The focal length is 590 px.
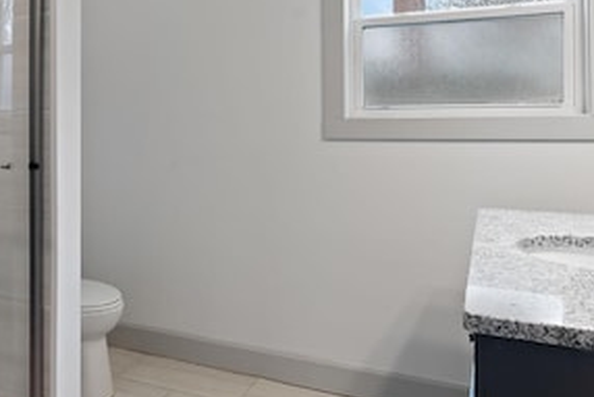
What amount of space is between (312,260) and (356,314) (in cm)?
28

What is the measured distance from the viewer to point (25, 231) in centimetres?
171

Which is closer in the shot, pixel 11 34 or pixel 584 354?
pixel 584 354

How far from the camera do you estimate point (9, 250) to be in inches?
66.8

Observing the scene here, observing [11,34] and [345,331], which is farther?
[345,331]

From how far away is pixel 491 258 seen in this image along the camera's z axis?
1.48 metres

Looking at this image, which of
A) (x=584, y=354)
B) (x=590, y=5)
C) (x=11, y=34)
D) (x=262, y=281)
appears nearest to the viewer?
(x=584, y=354)

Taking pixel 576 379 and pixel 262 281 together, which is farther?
pixel 262 281

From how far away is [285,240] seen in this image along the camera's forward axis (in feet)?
8.92

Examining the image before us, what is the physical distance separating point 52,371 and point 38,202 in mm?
512

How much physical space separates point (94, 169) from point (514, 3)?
6.76 ft

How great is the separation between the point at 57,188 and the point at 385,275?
145 centimetres

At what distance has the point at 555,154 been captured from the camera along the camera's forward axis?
7.94 feet

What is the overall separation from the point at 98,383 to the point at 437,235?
59.1 inches

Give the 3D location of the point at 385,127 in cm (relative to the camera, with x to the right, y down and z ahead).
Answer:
(34, -30, 255)

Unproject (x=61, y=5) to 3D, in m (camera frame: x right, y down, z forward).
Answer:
(-0.71, -0.59, 1.64)

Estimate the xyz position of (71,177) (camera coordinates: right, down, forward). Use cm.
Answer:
(-71, -6, 176)

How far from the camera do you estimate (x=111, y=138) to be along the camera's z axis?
9.58 ft

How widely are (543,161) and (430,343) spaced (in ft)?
2.71

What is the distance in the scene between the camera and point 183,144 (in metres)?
2.80

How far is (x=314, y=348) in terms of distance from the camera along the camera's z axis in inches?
108

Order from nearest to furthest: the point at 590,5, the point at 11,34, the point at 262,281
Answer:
the point at 11,34 < the point at 590,5 < the point at 262,281

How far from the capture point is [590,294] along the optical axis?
1198 mm
